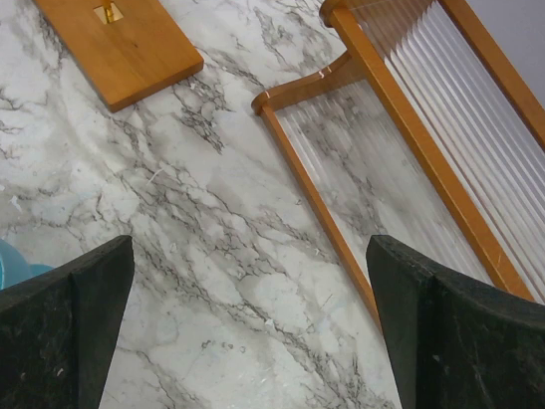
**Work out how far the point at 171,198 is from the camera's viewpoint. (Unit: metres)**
About 0.411 meters from the camera.

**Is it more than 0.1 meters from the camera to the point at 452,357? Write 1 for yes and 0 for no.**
0

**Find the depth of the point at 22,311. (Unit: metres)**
About 0.080 meters.

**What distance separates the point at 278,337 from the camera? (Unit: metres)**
Estimated at 0.394 meters.

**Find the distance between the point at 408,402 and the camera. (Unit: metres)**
Depth: 0.111 meters.

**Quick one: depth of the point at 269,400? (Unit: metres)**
It's 0.375 meters away.

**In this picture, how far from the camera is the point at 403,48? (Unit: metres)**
That's 0.466 meters.

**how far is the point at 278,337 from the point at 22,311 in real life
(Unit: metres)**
0.338 meters or so.

